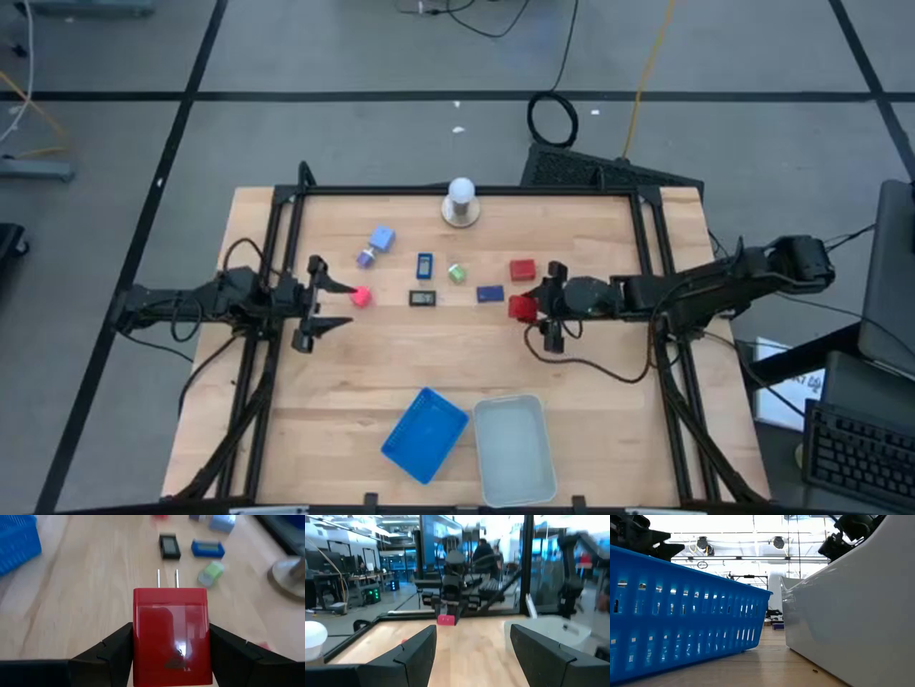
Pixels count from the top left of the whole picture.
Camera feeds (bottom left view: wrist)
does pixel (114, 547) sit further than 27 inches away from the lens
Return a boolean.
False
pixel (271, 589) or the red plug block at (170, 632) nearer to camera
That's the red plug block at (170, 632).
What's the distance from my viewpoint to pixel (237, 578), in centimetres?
About 28.9 centimetres.
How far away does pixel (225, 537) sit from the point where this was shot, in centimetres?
36.8 centimetres or so.
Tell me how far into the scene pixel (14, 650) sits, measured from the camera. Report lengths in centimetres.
I'd estimate 17.0 centimetres.
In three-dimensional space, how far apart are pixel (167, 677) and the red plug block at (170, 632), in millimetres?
Approximately 23 millimetres.
